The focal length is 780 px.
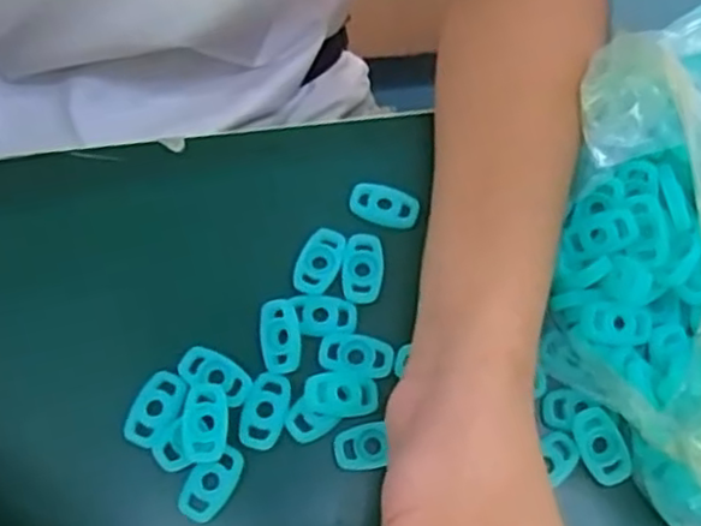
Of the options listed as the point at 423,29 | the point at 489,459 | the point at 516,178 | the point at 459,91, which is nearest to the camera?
the point at 489,459

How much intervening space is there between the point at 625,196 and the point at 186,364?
203 mm

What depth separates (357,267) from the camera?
0.357 metres

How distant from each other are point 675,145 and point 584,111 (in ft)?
0.136

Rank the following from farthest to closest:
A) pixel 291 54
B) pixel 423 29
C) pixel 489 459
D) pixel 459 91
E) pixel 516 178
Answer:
pixel 423 29 > pixel 291 54 > pixel 459 91 > pixel 516 178 > pixel 489 459

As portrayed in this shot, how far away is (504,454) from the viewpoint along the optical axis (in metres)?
0.249

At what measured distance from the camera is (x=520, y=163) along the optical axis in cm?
31.3

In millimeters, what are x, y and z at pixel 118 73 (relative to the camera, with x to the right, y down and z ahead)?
(-128, -104, 431)

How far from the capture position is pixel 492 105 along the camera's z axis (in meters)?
0.329

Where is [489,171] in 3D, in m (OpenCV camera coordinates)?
(0.057, -0.038, 0.319)

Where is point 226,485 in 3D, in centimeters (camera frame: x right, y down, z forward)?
(-5.1, 9.1, 32.0)

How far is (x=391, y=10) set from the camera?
1.068 meters

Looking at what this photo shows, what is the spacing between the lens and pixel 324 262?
0.358m

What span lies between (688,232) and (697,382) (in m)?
0.086

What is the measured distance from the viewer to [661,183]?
0.333 m

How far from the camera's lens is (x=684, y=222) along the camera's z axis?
0.328 meters

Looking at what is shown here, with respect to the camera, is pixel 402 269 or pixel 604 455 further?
pixel 402 269

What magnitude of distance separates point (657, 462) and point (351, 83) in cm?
32.0

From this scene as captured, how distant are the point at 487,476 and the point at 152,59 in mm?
310

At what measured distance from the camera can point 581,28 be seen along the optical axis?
1.112 feet

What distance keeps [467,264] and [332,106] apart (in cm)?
24.1

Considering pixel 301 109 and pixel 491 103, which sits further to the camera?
pixel 301 109
